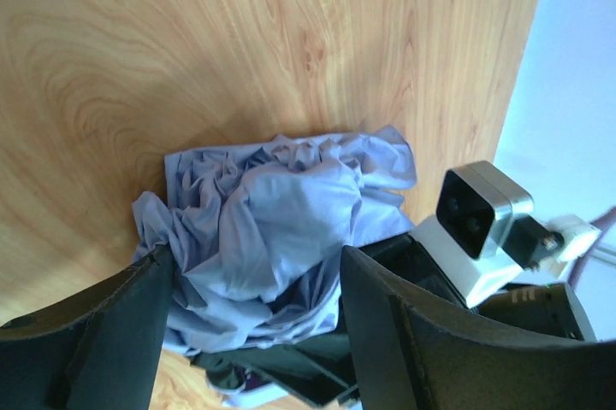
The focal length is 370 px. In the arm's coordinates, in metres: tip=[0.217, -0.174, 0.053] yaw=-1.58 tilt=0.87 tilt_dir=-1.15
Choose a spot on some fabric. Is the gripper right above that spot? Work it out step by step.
Fabric: pixel (281, 200)
Spot straight below the gripper: (256, 251)
Offset right in the picture: about 0.017 m
Offset up in the picture: about 0.015 m
Picture right, in the arm's axes = (cos(yaw), sin(yaw)) = (cos(-1.58), sin(-1.58)) = (-0.009, -1.000)
Picture up, in the arm's axes = (-sin(yaw), cos(yaw)) = (1.000, -0.009)
Move = offset right * picture right + offset up * picture up = 0.017 * (-0.009, -1.000) + 0.015 * (1.000, -0.009) = (0.015, -0.017) m
Goal = tip + move = (0.217, -0.174) + (0.015, -0.017) = (0.232, -0.191) m
Length of the move = sqrt(0.015^2 + (-0.017)^2) = 0.023 m
Lined up (within 0.02 m)? 0.023 >= 0.02, so no
